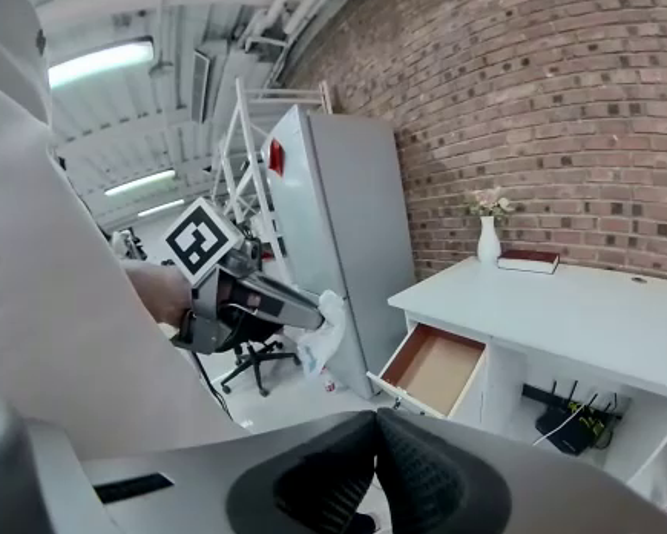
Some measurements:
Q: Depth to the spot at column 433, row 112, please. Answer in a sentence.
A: It's about 41.9 inches away.
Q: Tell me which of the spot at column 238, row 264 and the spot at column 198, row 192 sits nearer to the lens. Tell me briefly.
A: the spot at column 238, row 264
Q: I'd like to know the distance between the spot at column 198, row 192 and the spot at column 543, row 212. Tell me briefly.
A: Looks like 243.2 inches.
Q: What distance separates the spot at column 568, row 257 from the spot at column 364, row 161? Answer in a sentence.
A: I'd say 42.1 inches.
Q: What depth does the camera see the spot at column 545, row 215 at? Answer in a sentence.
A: It's roughly 29.4 inches from the lens.
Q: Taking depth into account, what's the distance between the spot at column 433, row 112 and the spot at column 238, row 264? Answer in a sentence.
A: The distance is about 51.7 inches.
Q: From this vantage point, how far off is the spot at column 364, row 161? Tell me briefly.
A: Roughly 45.4 inches.
